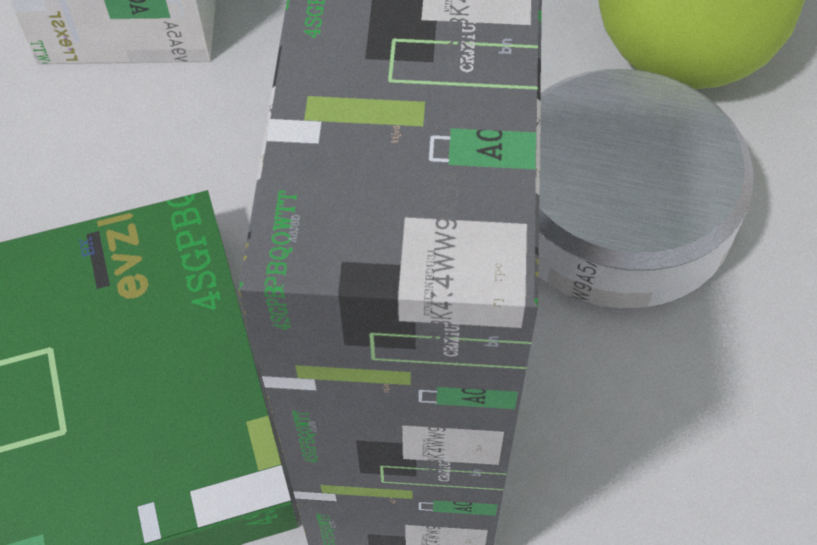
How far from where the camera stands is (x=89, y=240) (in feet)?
1.275

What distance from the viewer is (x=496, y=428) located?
25.8 centimetres

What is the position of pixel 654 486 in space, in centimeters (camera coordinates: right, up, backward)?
(7.9, -6.9, -36.7)

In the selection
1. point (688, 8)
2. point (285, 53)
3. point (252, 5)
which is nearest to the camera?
point (285, 53)

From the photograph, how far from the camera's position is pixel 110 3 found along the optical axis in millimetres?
430

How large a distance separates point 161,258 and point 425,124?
180 millimetres

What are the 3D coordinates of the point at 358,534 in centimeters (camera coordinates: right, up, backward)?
(-1.4, -7.6, -33.2)

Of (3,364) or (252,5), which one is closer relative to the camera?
(3,364)

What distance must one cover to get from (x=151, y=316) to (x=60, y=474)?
0.192ft

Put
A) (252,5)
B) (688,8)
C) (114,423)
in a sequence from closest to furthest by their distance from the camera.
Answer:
(114,423) → (688,8) → (252,5)

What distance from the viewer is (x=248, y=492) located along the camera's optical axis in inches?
13.49

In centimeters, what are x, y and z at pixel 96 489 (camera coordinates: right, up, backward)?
(-9.4, -6.5, -34.3)

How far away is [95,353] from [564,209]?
160 millimetres

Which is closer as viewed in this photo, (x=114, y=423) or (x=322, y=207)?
(x=322, y=207)

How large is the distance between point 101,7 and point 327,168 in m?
0.244

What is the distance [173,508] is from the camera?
0.340 m

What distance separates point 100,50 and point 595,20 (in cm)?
20.0

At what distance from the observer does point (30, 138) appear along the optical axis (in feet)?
1.444

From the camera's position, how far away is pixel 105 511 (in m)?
0.340

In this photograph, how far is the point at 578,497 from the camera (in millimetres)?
365

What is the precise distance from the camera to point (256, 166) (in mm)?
432

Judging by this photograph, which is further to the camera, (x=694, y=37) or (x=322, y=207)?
(x=694, y=37)

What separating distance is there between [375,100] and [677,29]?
0.205 meters
